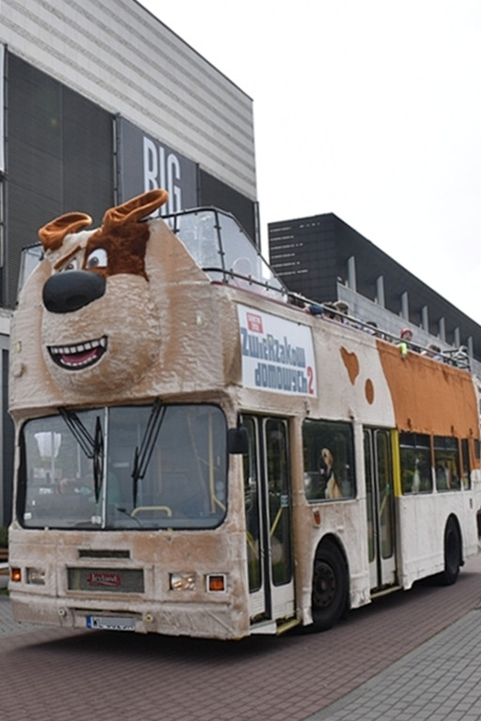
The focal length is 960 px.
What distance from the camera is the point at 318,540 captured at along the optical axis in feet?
33.0

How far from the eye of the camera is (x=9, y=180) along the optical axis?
2352cm

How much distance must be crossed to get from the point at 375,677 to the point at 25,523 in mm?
3788

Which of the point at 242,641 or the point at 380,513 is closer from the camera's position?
the point at 242,641

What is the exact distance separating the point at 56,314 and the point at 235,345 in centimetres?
179

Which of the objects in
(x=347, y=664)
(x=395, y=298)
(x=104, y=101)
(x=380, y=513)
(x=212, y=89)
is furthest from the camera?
(x=395, y=298)

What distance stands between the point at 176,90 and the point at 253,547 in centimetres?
2580

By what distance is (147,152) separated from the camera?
97.2ft

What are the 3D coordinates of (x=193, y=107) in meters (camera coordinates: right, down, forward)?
(-1.60, -8.71, 33.19)

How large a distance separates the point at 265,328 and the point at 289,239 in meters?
37.4

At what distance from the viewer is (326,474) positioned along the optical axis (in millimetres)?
10602

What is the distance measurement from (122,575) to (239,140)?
2947 cm

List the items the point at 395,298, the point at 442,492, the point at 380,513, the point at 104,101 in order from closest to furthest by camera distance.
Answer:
1. the point at 380,513
2. the point at 442,492
3. the point at 104,101
4. the point at 395,298

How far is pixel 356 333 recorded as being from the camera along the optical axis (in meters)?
12.0

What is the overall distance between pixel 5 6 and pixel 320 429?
1776 cm

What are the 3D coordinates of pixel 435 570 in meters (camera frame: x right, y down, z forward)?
(2.82, 3.03, 13.94)

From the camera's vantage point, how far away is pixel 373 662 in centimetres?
867

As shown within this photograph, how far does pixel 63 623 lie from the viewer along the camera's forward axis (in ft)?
29.9

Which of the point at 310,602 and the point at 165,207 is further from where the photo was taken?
the point at 165,207

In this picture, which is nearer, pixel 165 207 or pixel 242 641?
pixel 242 641

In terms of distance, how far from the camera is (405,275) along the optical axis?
181 feet

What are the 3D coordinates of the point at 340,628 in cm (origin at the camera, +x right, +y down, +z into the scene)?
(111, 297, 1067)

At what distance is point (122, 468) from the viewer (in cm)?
895
